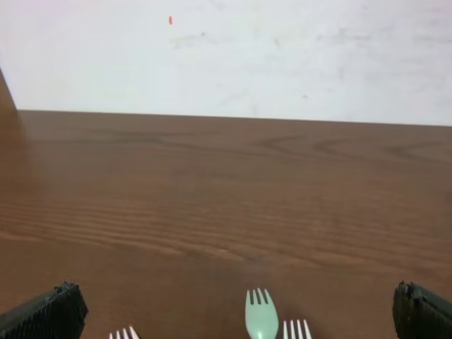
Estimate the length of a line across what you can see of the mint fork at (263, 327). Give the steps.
Actual span ≈ 2.5 cm
Endpoints: (246, 327), (278, 327)
Apparent span = 278 − 246 = 32 px
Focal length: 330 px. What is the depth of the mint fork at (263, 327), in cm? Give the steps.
Depth = focal length × actual span ÷ apparent span = 330 × 2.5 ÷ 32 = 25.8 cm
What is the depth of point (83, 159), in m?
0.501
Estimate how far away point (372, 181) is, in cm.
44.0
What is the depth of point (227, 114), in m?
0.619
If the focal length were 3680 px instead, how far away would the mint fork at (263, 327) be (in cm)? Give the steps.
Depth = focal length × actual span ÷ apparent span = 3680 × 2.5 ÷ 32 = 287.5 cm
